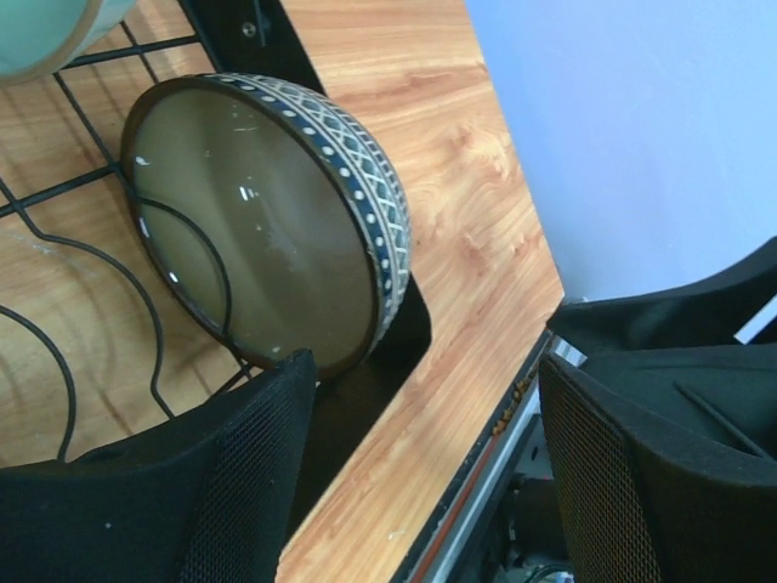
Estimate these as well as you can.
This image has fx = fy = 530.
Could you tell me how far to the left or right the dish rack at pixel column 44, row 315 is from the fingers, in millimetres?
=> My estimate is 134 millimetres left.
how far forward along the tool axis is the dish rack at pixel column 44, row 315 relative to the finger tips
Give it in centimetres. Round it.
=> Estimated 3 centimetres.
